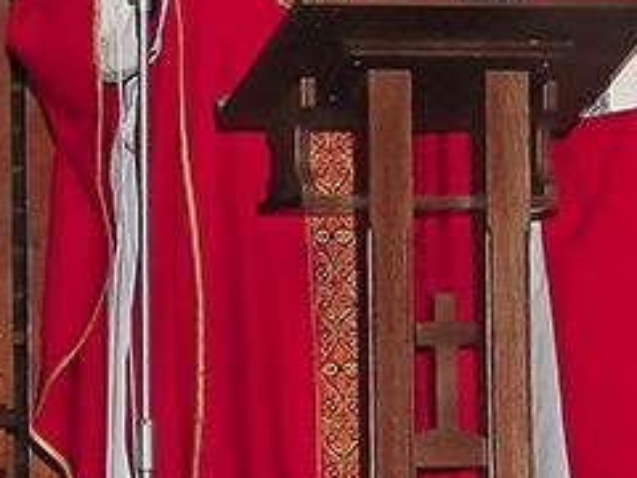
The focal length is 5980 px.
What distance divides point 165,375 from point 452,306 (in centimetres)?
174

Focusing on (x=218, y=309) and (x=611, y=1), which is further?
(x=218, y=309)

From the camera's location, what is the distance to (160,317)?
38.0ft

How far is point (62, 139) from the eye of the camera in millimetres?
12001

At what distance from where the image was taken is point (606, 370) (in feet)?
38.9

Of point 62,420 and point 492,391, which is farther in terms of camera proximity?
point 62,420

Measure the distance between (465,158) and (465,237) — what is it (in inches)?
6.2

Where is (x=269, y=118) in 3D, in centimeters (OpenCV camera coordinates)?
(-8, -21, 1020)

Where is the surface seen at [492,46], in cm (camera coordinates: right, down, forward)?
(28, -31, 959)

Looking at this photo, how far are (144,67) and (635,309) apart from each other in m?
1.87

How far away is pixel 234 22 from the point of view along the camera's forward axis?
1171 centimetres

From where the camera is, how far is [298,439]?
11.5m

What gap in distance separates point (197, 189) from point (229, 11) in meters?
0.36

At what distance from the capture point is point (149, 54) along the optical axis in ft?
38.1

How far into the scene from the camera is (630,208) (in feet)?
39.1

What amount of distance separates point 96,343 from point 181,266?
473 millimetres

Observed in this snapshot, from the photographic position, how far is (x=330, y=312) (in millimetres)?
11580

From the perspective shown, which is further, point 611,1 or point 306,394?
point 306,394

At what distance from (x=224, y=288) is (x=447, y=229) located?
48cm

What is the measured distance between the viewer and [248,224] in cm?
1166

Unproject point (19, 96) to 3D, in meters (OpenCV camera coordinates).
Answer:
(-0.73, -0.35, 14.68)
